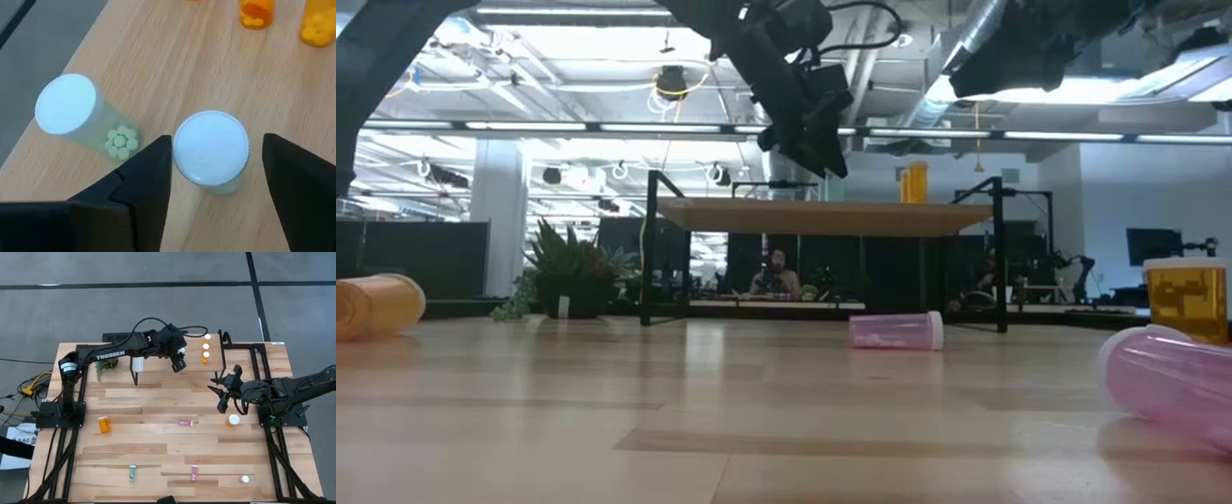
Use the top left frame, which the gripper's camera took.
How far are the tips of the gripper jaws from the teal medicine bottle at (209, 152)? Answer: About 1.7 centimeters straight-line.
